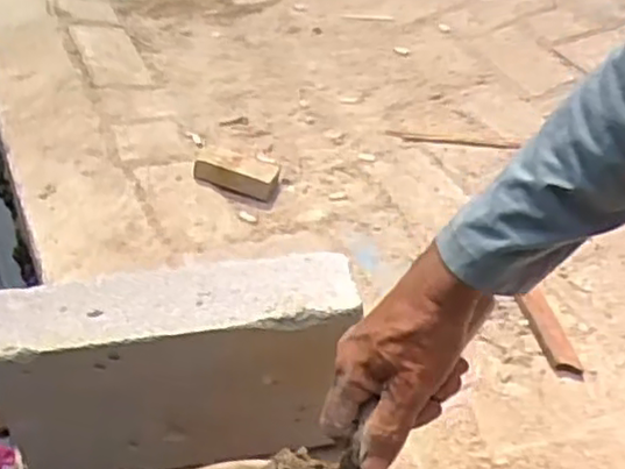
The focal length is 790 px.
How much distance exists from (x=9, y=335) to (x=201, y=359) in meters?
0.157

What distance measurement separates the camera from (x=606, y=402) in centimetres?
86.9

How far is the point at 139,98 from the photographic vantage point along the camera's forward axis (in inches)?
54.65

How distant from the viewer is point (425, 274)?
49.2cm

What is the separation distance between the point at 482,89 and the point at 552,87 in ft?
0.394

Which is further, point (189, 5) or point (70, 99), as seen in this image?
point (189, 5)

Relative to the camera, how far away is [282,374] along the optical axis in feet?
2.339

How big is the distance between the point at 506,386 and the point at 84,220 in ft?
2.027

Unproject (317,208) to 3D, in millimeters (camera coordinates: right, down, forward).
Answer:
(7, -37, 1150)

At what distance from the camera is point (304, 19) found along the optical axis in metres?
1.705

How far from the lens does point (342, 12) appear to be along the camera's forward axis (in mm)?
1691

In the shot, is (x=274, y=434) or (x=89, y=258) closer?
(x=274, y=434)

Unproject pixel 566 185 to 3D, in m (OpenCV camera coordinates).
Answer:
(0.142, -0.027, 0.439)

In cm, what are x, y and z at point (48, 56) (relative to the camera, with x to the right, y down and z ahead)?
(-48.0, -32.4, 145.1)

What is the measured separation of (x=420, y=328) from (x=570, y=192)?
0.120 m

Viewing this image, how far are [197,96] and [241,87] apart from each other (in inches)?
3.26

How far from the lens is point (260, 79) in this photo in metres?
1.462

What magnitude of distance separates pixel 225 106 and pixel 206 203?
0.313 m

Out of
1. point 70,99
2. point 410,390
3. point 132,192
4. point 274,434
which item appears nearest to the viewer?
point 410,390

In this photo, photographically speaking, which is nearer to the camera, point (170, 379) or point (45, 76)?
point (170, 379)

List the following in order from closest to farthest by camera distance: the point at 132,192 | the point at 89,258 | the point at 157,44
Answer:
1. the point at 89,258
2. the point at 132,192
3. the point at 157,44

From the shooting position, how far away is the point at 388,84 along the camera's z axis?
1.428 meters

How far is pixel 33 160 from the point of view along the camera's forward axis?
1208 millimetres
